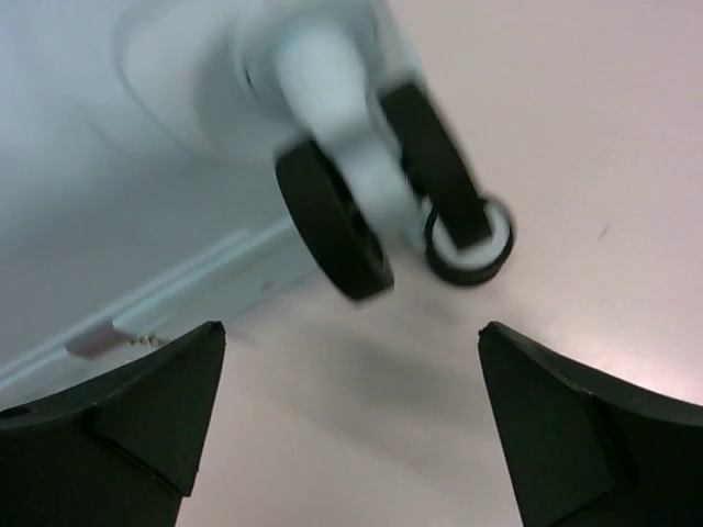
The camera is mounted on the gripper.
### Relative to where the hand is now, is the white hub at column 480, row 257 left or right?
Right

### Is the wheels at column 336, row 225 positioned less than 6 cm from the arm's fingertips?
Yes

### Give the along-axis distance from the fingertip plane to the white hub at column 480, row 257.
102 mm

